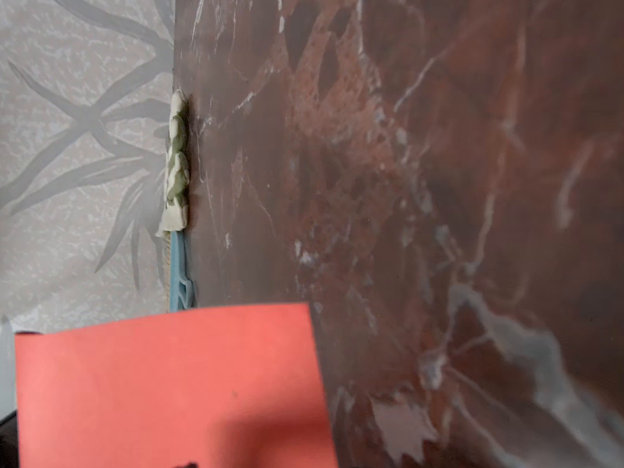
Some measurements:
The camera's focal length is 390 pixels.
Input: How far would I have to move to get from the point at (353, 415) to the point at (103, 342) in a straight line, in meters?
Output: 0.078 m
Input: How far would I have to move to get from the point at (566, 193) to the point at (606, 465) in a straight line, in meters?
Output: 0.035 m
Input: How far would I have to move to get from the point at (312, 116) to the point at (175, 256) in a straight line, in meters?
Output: 0.323 m
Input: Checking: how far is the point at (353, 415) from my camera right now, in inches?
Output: 4.3 in
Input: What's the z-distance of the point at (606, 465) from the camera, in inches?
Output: 2.2 in
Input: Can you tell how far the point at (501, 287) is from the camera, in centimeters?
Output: 7.1 cm
